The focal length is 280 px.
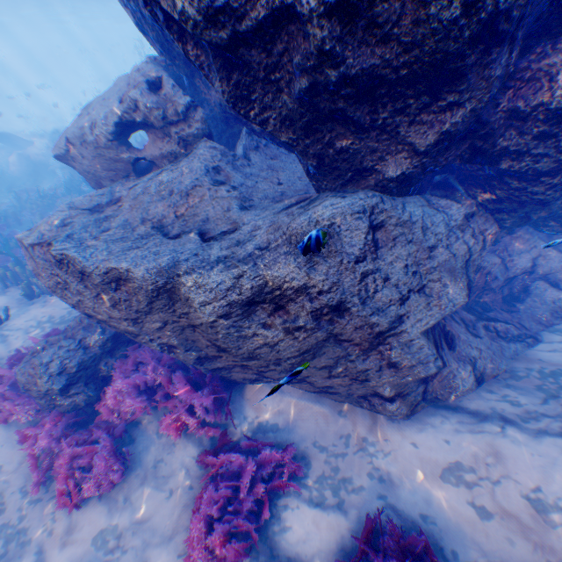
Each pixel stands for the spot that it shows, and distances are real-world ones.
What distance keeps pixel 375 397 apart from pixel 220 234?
12.6 ft

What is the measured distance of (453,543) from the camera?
11.3 feet

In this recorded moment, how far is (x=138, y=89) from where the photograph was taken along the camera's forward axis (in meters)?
5.10

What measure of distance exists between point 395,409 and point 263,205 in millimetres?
4165

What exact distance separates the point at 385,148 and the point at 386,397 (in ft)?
12.8

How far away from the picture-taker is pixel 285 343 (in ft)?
13.7

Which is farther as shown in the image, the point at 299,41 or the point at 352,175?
the point at 352,175

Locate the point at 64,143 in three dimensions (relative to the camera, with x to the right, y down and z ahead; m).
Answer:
(-4.87, -3.09, 6.32)

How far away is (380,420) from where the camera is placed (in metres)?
5.12

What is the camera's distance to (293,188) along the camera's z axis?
542 cm

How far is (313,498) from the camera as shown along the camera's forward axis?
4.39 meters

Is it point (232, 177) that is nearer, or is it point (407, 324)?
point (407, 324)

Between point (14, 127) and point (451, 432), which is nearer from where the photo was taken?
point (451, 432)

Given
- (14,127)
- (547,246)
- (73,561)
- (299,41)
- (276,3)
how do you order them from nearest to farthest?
(276,3) < (299,41) < (547,246) < (73,561) < (14,127)

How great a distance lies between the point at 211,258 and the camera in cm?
394

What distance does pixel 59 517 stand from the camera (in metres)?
4.66

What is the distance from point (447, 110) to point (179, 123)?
4394 mm

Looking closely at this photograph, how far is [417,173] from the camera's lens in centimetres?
391

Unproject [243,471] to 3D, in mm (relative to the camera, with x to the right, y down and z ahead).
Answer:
(-594, 3040, 4473)

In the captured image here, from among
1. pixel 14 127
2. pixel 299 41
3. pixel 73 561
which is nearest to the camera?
pixel 299 41

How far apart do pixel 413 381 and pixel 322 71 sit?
185 inches

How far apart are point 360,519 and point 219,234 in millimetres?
4597

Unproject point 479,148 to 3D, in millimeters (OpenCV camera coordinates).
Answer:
(2765, -1837, 3906)
